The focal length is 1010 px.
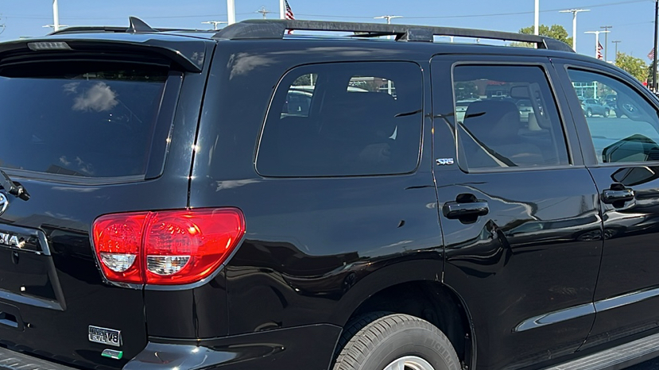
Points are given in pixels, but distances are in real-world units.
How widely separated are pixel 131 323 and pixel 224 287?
334 millimetres

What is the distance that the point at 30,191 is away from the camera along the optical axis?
366cm

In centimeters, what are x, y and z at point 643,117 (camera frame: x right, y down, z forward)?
(167, -36, 535)

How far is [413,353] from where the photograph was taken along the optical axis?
383 cm

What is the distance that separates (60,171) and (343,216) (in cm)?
103

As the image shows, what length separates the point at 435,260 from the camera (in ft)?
12.7

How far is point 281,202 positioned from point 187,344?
1.92 feet

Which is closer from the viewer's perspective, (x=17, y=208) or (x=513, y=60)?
(x=17, y=208)

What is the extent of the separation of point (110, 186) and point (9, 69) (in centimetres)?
109

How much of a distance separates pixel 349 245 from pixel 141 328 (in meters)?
0.79

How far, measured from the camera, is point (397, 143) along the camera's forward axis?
4005 millimetres

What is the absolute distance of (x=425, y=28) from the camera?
4.42m

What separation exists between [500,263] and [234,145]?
1313 mm

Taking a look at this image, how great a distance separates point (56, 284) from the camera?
3.52 meters

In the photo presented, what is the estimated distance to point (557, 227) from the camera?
4436 millimetres

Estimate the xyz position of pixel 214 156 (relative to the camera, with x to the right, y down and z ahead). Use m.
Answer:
(-0.39, -0.09, 3.43)

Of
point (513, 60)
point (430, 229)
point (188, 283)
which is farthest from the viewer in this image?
point (513, 60)

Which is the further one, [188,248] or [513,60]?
[513,60]

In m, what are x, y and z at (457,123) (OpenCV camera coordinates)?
(0.54, -0.26, 4.25)

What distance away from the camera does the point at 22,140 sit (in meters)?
3.95

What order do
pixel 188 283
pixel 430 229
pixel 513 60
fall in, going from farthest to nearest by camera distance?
pixel 513 60
pixel 430 229
pixel 188 283

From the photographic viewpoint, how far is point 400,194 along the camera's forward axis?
12.7ft

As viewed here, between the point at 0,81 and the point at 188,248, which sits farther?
the point at 0,81
